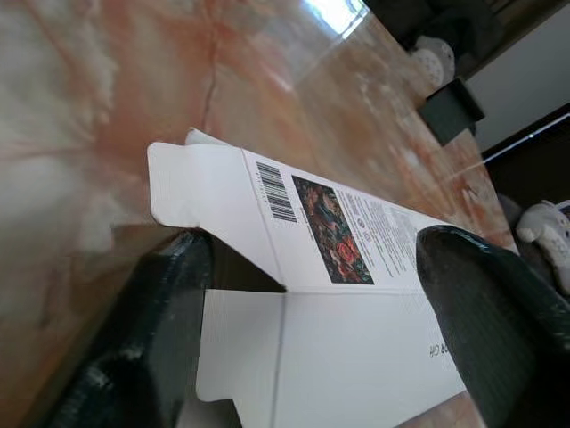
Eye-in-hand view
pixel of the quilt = Not visible.
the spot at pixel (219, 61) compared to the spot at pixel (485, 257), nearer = The spot at pixel (485, 257).
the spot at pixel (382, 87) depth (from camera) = 44.5 centimeters.
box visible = Yes.
